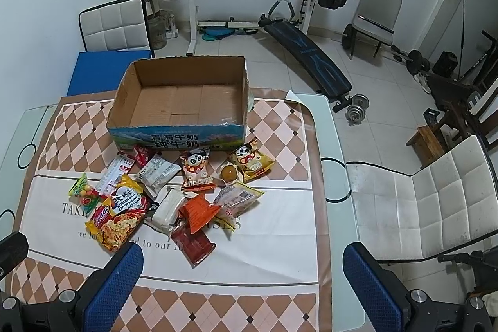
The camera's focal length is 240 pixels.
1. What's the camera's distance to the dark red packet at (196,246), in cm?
Estimated at 51.9 cm.
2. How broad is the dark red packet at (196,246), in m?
Just about 0.096 m.
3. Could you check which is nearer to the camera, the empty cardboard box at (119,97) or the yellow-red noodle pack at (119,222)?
Looks like the yellow-red noodle pack.
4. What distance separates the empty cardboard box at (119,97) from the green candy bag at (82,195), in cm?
roughly 29.2 cm
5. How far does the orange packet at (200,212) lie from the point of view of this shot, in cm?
51.0 cm, roughly.
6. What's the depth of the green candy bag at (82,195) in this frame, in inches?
It's roughly 20.8 in from the lens.
